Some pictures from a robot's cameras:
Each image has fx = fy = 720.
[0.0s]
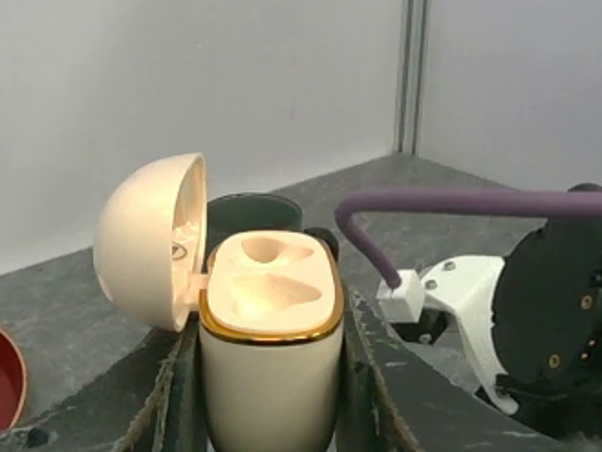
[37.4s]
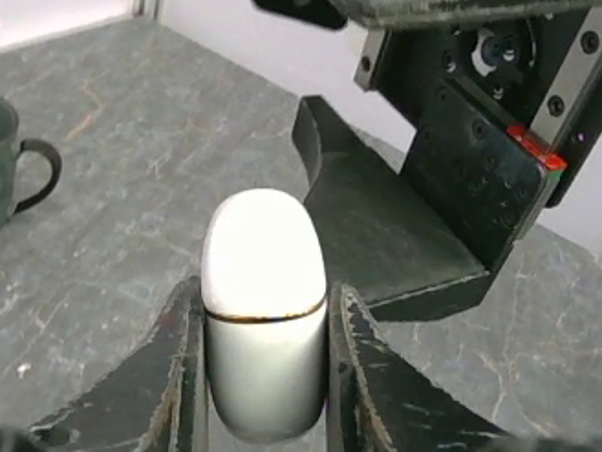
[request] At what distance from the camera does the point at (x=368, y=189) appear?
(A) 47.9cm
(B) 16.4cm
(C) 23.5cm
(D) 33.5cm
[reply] C
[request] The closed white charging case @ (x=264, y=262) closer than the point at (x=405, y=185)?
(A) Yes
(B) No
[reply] A
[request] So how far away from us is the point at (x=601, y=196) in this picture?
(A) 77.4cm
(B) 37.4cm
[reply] A
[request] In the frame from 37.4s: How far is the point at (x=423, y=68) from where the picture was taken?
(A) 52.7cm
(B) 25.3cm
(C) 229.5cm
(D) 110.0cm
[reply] B
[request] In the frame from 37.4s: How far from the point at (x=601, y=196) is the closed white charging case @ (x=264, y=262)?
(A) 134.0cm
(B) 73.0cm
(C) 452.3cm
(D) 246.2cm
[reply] B
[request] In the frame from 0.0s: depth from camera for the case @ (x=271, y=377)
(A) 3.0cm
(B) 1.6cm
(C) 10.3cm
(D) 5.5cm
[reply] C
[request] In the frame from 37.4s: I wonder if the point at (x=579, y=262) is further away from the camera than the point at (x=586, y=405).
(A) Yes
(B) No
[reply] A
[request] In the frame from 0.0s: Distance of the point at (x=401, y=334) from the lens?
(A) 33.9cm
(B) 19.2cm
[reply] A
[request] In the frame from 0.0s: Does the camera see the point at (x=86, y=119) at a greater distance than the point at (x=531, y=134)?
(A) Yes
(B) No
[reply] B
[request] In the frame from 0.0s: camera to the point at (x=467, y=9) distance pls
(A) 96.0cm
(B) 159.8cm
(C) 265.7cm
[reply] A
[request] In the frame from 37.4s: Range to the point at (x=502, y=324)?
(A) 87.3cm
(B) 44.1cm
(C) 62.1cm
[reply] C
